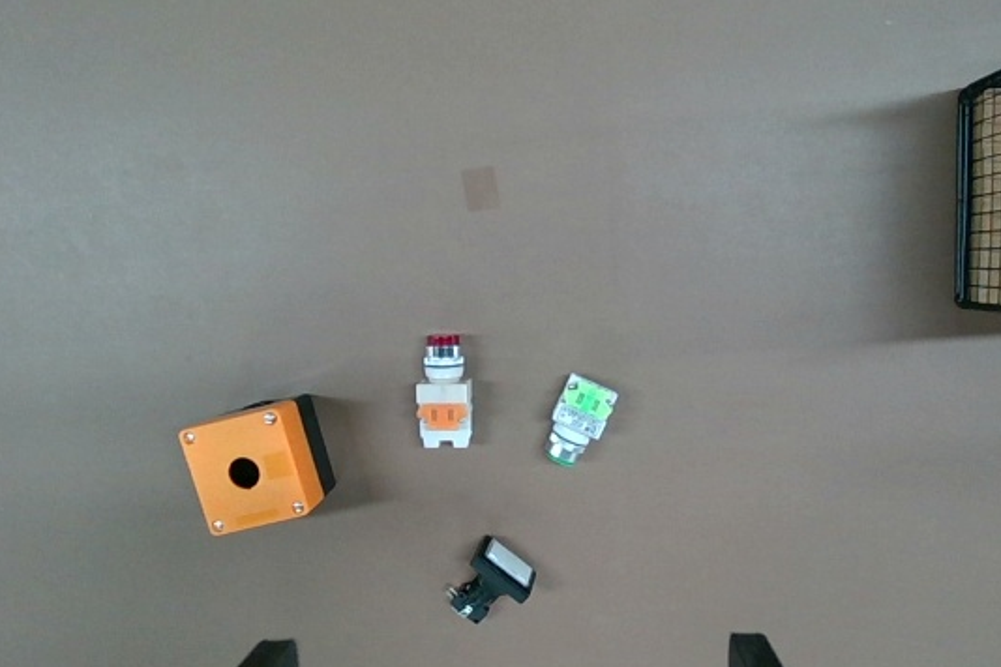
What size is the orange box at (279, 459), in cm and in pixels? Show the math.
Actual size ≈ 9.2 cm
Edge pixels: (194, 483), (326, 447)
Size in pixels = √((326 - 194)² + (483 - 447)²) = 137 px
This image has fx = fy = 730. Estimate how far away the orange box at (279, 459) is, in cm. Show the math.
Distance from the camera = focal length × actual size / size in pixels = 730 × 9.2 / 137 = 49.0 cm
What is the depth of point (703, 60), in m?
0.513
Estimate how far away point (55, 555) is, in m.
0.567
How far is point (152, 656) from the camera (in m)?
0.581
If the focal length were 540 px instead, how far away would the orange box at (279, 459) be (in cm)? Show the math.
Distance from the camera = focal length × actual size / size in pixels = 540 × 9.2 / 137 = 36.3 cm
